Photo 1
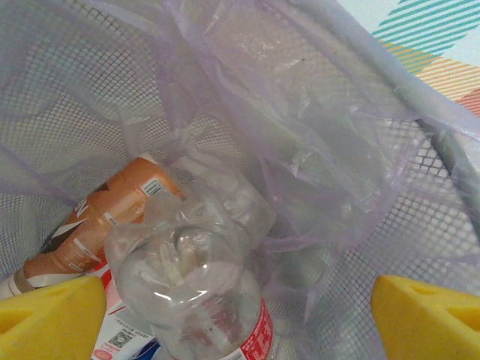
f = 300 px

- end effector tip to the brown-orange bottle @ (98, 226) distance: 6.6 inches
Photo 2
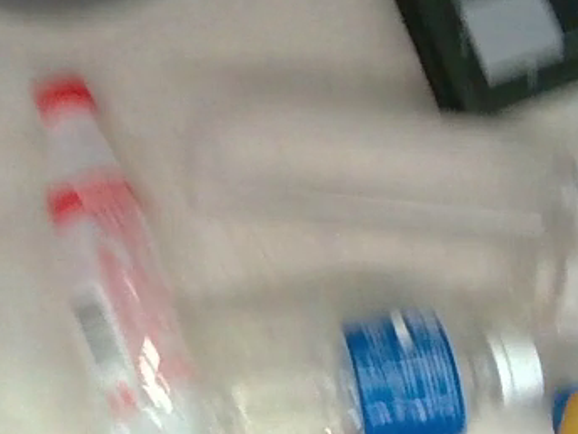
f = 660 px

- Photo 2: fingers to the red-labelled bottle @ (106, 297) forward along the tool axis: 7.5 inches
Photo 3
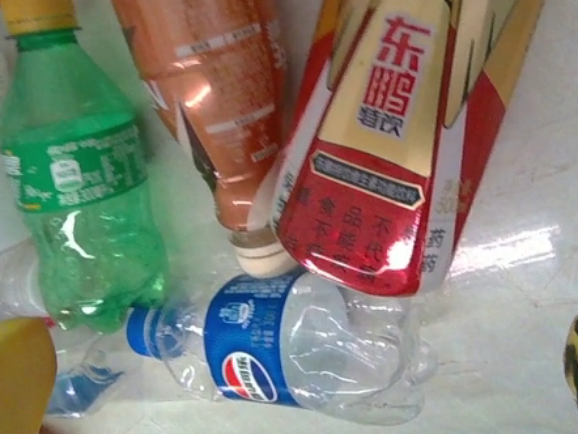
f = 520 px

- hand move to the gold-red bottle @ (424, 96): 1.3 inches right, 0.9 inches up, 2.7 inches forward
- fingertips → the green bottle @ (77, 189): 6.4 inches
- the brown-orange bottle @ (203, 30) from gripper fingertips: 4.6 inches
